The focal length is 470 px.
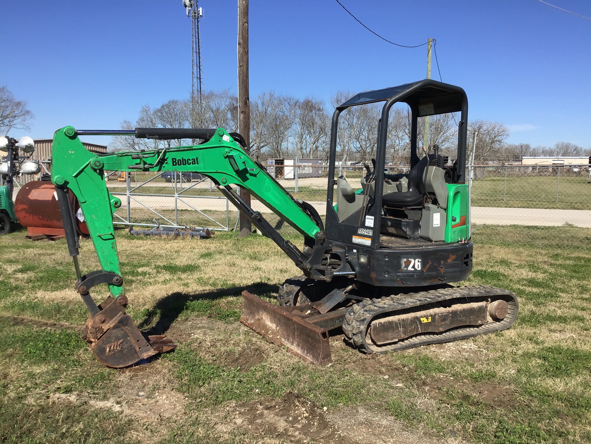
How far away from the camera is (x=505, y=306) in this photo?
636 centimetres

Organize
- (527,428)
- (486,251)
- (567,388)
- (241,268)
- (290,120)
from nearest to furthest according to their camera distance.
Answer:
(527,428) < (567,388) < (241,268) < (486,251) < (290,120)

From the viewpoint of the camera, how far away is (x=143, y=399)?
4414 millimetres

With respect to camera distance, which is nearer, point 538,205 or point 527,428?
point 527,428

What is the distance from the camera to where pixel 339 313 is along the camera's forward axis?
5.64 meters

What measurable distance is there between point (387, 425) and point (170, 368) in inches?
93.2

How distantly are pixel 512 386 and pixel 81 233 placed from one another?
10.7 meters

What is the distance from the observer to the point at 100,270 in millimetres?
4879

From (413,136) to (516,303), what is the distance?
277 cm

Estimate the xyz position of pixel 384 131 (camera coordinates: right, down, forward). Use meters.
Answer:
(0.98, -0.99, 5.14)

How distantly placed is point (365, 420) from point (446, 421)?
70 cm

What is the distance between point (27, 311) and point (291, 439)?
15.7 ft

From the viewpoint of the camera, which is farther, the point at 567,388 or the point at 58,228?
the point at 58,228

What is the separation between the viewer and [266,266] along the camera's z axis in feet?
31.9

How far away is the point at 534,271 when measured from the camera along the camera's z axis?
9523mm

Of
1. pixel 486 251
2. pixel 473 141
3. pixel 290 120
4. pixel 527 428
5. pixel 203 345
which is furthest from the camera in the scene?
pixel 290 120

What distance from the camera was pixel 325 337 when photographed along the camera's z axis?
5.09 metres

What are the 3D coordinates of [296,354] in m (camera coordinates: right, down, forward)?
(0.01, 1.51, 5.35)

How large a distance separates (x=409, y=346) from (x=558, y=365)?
162 cm

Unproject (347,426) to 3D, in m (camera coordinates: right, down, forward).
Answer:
(0.44, 1.73, 3.98)

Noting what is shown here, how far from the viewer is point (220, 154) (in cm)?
534

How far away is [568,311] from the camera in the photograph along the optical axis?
711cm
